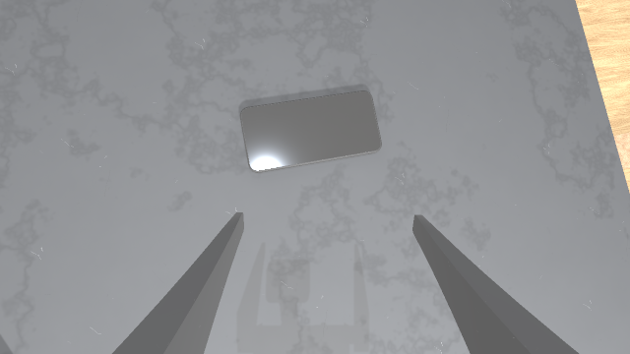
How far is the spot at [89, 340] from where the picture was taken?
0.343 meters
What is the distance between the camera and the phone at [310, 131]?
0.385 meters
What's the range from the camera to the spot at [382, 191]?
0.396 meters
